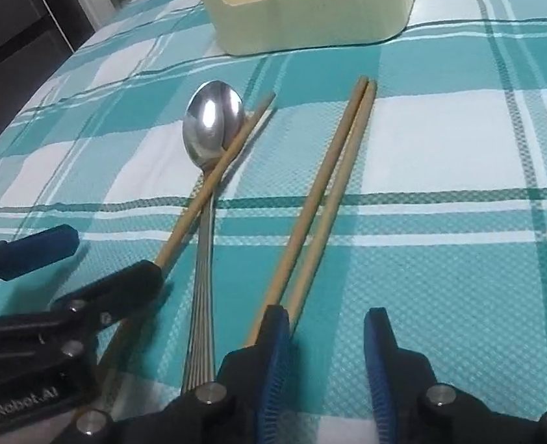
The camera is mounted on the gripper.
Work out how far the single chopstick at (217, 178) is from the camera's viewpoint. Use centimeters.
21 cm
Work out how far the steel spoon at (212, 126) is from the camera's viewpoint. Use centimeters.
22 cm
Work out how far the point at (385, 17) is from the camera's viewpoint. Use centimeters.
24 cm
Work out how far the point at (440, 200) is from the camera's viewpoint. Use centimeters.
16 cm
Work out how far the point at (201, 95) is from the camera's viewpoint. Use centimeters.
24 cm
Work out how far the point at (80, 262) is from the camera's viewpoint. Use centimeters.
22 cm
